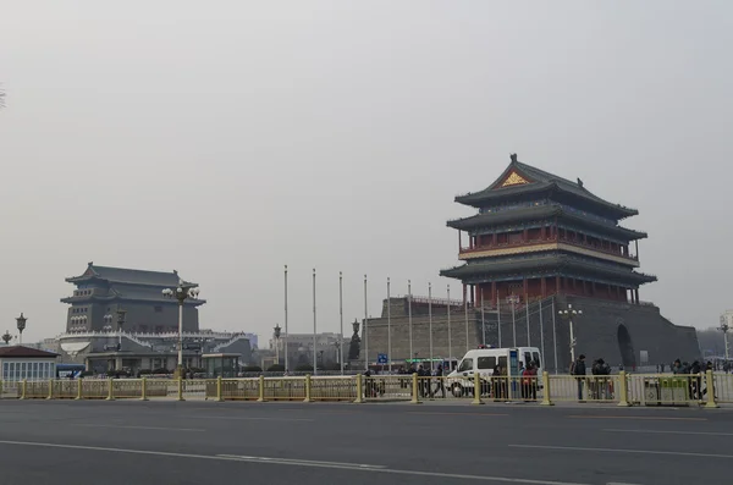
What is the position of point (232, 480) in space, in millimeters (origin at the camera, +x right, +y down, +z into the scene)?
(-1464, 2607, 8469)

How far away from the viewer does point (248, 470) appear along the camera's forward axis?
9.15 meters

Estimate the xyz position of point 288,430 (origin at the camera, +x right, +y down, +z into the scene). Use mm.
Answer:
(-1475, 3578, 14719)

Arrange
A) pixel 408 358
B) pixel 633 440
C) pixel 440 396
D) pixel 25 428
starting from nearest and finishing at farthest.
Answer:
pixel 633 440 < pixel 25 428 < pixel 440 396 < pixel 408 358

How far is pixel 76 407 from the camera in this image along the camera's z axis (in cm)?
2631

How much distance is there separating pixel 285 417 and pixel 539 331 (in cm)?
4974

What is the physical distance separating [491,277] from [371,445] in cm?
6361

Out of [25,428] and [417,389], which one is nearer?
[25,428]

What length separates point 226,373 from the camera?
40.3 m

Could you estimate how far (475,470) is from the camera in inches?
350

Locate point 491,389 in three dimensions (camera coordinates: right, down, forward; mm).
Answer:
(3992, 4674, 24672)

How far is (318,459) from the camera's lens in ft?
33.0

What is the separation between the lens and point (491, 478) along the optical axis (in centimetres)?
831

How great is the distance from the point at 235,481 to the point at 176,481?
65 centimetres

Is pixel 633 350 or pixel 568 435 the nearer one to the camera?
pixel 568 435

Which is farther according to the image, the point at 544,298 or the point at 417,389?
the point at 544,298

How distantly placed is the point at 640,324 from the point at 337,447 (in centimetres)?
7105

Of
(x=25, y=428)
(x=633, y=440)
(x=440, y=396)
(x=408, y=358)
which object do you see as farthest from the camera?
(x=408, y=358)

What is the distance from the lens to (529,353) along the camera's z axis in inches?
1227

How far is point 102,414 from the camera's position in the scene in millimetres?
21125

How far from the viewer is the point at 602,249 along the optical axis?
78.8 metres

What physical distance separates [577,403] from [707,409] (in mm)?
3926

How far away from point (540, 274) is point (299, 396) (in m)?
47.2
